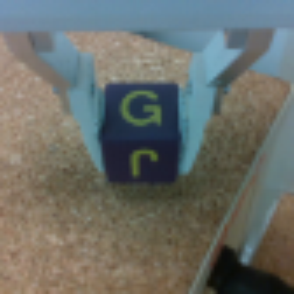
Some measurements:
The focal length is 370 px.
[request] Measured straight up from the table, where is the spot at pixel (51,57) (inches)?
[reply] 4.0
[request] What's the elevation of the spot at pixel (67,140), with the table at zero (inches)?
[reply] 0.0
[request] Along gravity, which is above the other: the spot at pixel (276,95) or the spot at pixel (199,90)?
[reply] spot at pixel (199,90)
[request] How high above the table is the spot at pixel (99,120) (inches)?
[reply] 2.2
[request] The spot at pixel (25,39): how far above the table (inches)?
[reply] 4.5
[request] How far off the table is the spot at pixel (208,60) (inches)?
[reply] 3.2
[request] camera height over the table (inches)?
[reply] 7.2
